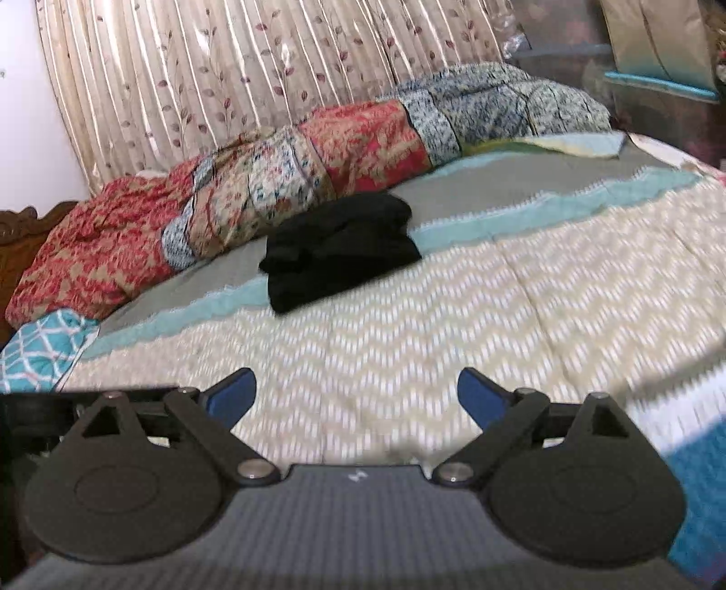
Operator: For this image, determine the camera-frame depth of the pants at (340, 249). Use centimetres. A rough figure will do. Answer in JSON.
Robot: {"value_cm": 42}
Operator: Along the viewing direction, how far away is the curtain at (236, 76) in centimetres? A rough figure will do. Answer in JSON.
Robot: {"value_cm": 104}
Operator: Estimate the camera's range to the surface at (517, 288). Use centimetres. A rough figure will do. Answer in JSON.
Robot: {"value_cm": 31}
